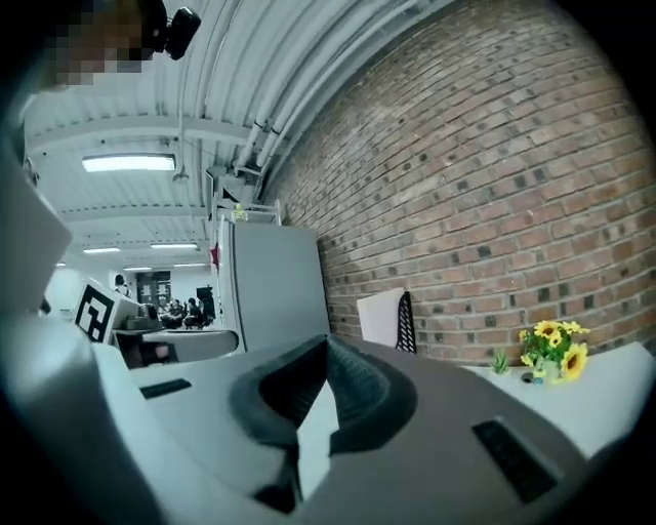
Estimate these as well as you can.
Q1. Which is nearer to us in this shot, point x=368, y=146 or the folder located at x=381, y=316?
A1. folder located at x=381, y=316

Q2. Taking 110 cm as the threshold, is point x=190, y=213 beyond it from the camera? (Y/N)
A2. Y

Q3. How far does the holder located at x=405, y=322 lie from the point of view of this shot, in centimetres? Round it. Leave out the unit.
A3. 53

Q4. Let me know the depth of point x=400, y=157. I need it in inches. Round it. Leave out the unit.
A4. 22

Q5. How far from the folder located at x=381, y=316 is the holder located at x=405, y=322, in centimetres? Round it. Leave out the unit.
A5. 12

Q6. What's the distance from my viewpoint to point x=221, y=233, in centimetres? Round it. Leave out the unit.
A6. 63

